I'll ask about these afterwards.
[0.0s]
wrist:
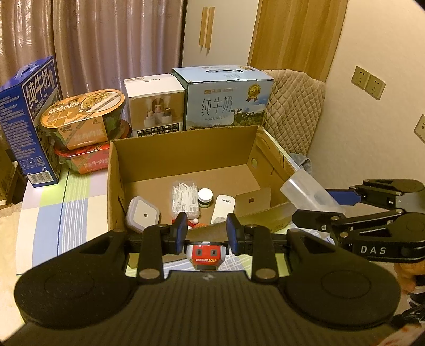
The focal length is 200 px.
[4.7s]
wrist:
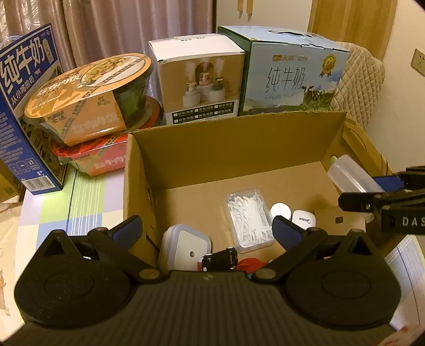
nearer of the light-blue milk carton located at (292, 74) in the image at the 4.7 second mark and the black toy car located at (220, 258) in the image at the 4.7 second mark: The black toy car
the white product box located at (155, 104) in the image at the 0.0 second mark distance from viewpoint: 16.5 in
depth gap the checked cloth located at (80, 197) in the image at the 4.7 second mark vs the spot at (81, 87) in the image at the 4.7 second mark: 3.8 in
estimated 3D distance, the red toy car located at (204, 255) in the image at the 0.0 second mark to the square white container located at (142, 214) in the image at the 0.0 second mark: 10.2 in
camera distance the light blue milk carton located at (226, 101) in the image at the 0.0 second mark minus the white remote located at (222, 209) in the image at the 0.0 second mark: 3.5 in
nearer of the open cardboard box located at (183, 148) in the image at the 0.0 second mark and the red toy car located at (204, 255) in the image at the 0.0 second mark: The red toy car
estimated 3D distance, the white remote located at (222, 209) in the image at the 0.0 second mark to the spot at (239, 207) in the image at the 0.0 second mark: 1.5 in
